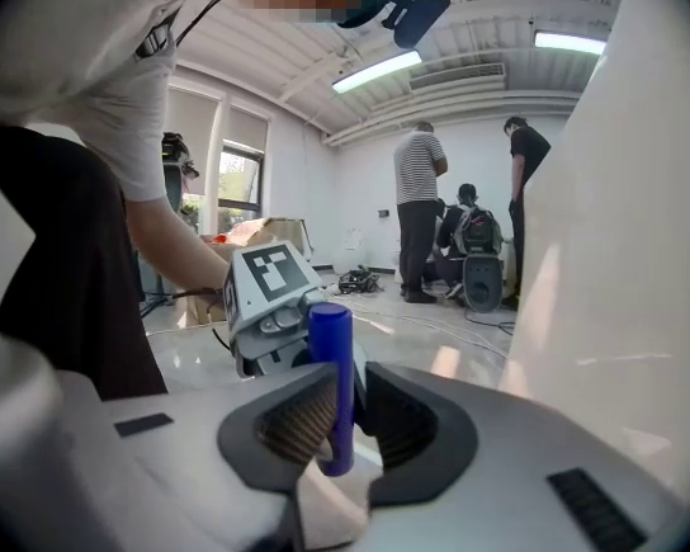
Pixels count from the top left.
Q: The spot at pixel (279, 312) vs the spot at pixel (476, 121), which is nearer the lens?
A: The spot at pixel (279, 312).
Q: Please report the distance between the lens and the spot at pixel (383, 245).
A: 319 cm.
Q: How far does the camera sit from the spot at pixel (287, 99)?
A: 222 cm.
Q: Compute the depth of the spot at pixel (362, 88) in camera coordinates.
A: 214 cm.
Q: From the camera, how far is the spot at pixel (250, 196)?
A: 267 cm.
